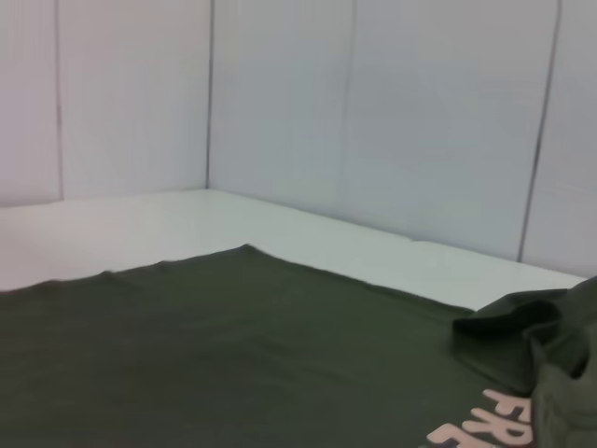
[request] How distant is the surface at (51, 77) from the lettering located at (485, 425)?
[reply] approximately 964 millimeters
[request] Let me know whether the surface at (458, 262) is farther from the camera than 1800 millimeters. Answer yes or no.
[reply] no
[request] How far is the surface at (336, 187) to the surface at (458, 262)?
[reply] approximately 352 millimeters
[request] Which is at less depth: the surface at (336, 187) or the surface at (130, 233)?
[reply] the surface at (130, 233)
[request] From this vantage point, how far off is the lettering located at (485, 425)?
[reply] approximately 439 millimeters
[request] Please tell me the depth of the surface at (170, 21) as seen from the camera.
[reply] approximately 1248 millimeters
[request] What distance is there between the surface at (130, 233) and the surface at (170, 21)?
[reply] approximately 554 millimeters
